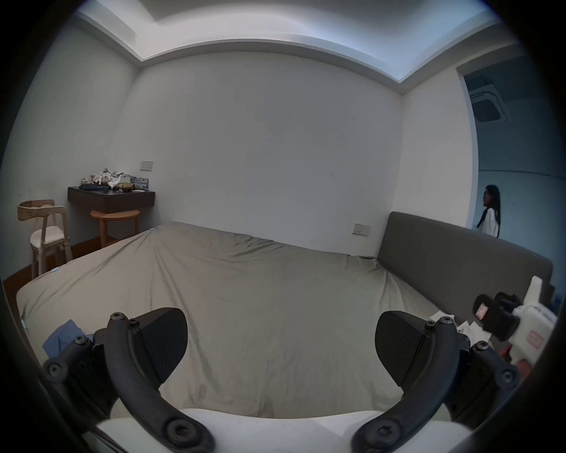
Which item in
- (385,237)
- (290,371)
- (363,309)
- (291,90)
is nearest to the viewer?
(290,371)

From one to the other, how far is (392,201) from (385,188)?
0.151 meters

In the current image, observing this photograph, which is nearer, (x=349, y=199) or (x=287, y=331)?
(x=287, y=331)

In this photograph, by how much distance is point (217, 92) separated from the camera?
1.146 m

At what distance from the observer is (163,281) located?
0.546m

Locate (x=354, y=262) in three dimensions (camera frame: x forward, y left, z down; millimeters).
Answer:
(1308, -595, 293)

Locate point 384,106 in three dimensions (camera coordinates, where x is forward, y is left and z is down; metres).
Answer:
(1.217, -1.030, -1.235)

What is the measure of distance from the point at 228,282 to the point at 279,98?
148.5 centimetres

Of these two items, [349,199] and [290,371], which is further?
[349,199]

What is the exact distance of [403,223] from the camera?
1172 millimetres

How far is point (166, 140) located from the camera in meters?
1.212

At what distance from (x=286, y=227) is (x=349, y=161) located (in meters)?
0.814

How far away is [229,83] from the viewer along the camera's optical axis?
1133 mm

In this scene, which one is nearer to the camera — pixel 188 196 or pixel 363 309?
pixel 363 309

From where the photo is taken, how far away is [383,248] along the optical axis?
140.3 cm

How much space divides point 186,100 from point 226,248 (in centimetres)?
148.1

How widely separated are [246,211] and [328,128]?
1.029 m

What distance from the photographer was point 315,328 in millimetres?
518

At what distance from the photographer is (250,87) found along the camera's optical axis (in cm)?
115.8

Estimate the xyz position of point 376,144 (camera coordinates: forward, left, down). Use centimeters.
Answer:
(130.2, -87.5, -78.2)

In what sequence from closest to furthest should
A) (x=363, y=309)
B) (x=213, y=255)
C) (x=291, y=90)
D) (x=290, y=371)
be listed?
(x=290, y=371)
(x=363, y=309)
(x=213, y=255)
(x=291, y=90)

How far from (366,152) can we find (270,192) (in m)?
0.956

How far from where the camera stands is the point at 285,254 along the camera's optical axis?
1.193m
